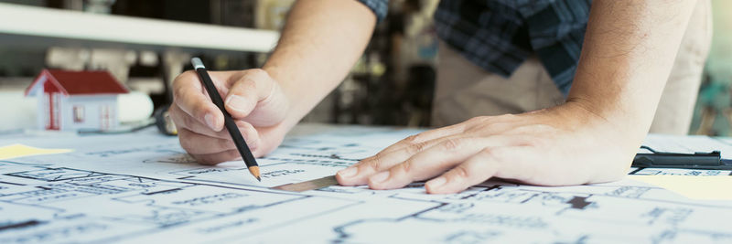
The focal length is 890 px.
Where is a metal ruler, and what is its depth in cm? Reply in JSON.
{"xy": [308, 185], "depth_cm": 69.6}
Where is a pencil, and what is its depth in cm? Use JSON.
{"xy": [227, 119], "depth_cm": 76.2}
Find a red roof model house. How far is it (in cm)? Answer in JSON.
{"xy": [76, 100], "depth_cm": 117.5}
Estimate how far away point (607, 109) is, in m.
0.755
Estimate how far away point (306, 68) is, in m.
0.989
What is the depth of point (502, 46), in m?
1.367
